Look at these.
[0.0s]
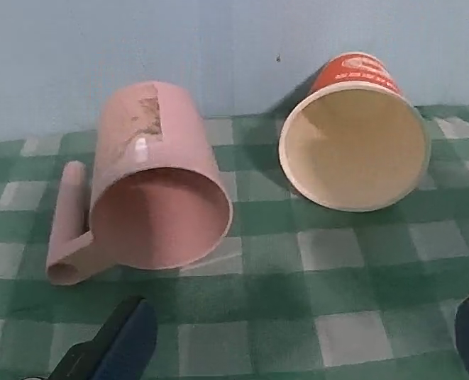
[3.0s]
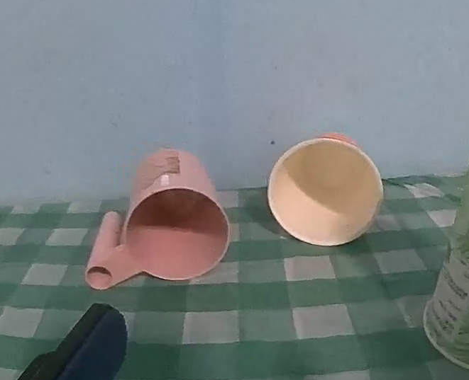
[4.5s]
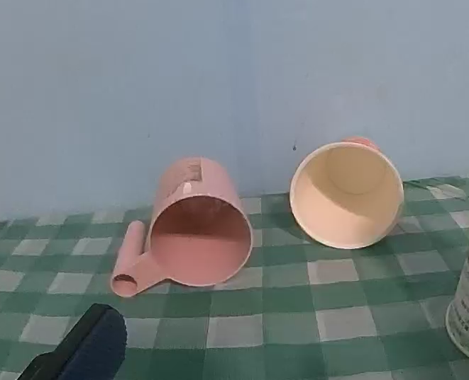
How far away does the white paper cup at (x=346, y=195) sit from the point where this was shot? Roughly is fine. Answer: 37 cm
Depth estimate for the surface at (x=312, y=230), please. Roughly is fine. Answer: 35 cm
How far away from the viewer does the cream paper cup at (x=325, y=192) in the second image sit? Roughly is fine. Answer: 37 cm
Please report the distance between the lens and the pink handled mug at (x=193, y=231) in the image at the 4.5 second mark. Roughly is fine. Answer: 38 cm
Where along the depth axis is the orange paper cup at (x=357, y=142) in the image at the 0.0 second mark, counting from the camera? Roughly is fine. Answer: 28 cm
